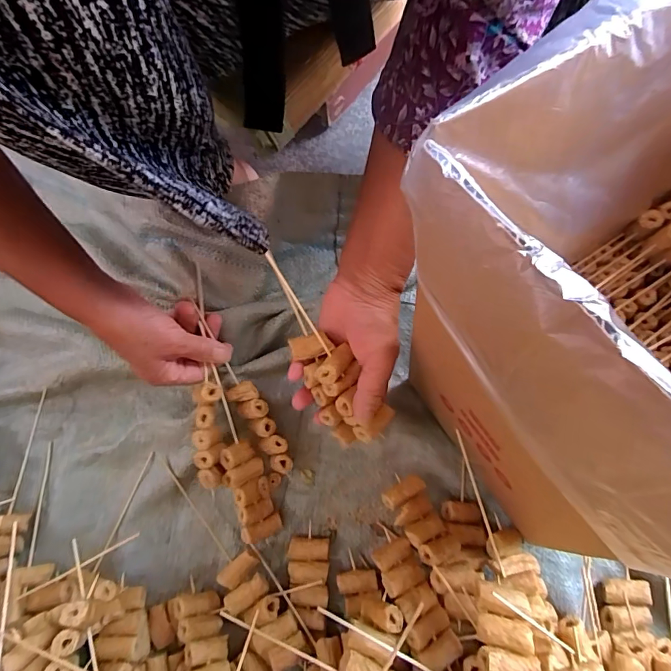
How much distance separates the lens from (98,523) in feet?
1.475

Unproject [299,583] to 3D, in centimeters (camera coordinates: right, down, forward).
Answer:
(-3.4, 23.6, 40.7)

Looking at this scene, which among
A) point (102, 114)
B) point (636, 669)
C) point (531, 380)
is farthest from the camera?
point (636, 669)

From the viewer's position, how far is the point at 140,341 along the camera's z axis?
1.188 feet

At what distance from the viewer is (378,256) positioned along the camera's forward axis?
0.332m

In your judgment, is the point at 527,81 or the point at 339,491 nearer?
the point at 527,81

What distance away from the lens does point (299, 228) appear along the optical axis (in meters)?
0.473

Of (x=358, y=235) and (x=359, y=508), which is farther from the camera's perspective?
(x=359, y=508)

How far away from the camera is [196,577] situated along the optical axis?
426 mm

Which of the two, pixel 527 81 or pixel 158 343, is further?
pixel 158 343

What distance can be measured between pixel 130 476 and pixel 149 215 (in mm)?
278

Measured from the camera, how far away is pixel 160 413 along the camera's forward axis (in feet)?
1.484

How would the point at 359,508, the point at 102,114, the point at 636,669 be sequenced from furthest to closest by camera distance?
the point at 359,508, the point at 636,669, the point at 102,114

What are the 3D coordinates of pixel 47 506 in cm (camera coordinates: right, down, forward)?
(-30.4, 18.0, 45.1)

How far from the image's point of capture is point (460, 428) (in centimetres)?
37.0

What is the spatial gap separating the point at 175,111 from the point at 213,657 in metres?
0.435

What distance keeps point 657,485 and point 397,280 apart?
233mm

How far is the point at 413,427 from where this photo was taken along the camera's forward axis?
1.451 ft

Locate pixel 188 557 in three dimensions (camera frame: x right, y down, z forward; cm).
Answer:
(-14.9, 22.5, 43.2)

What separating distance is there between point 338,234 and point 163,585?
412mm

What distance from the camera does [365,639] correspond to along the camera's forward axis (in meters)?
0.340

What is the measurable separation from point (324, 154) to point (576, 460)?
0.493m

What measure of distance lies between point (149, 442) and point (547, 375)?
41.6cm
